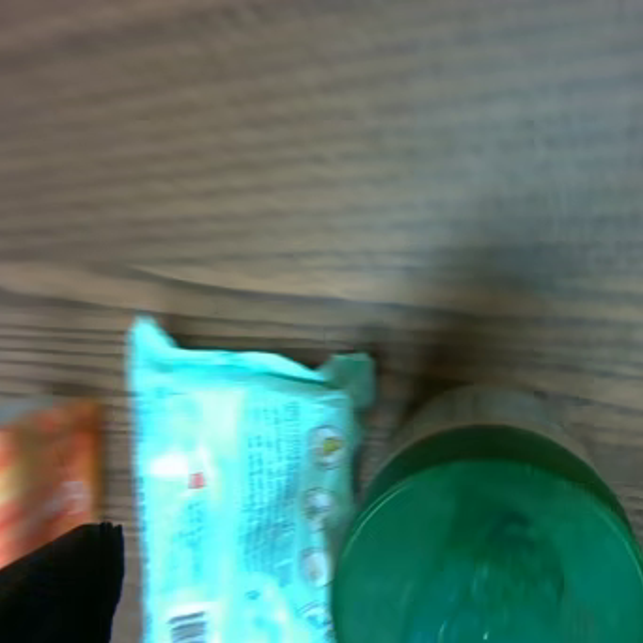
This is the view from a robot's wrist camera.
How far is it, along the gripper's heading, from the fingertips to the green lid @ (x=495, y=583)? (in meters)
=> 0.010 m
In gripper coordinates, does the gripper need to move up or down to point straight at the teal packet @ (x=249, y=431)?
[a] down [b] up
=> a
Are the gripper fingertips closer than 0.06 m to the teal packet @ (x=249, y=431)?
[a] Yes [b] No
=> b
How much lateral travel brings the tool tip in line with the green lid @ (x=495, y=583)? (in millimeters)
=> right: 16 mm
